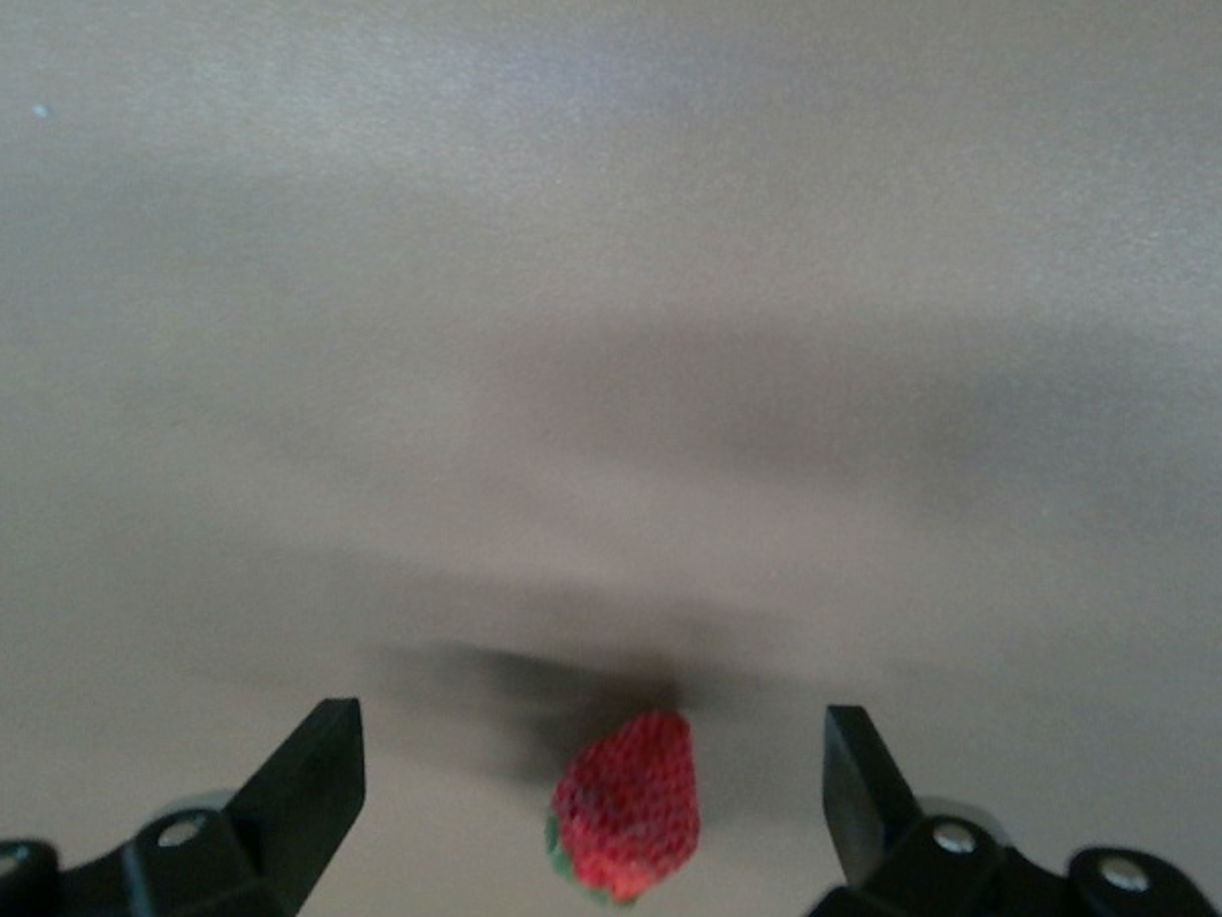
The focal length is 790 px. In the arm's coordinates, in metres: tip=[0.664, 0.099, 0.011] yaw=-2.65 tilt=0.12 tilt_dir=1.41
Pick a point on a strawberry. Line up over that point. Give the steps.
Strawberry: pixel (630, 832)
Spot straight below the gripper: (607, 691)
Error right in the picture ≈ 0.007 m
Error up in the picture ≈ -0.016 m
Picture right, in the arm's axes = (cos(yaw), sin(yaw)) = (cos(-2.65), sin(-2.65)) = (-0.882, -0.472)
Picture up, in the arm's axes = (-sin(yaw), cos(yaw)) = (0.472, -0.882)
Move = error right × picture right + error up × picture up = 0.007 × (-0.882, -0.472) + (-0.016) × (0.472, -0.882) = (-0.014, 0.011) m
New position = tip + move = (0.664, 0.099) + (-0.014, 0.011) = (0.650, 0.110) m
Distance to move = √((-0.014)² + 0.011²) = 0.018 m
Already lined up (within 0.02 m)? 0.018 < 0.02, so yes
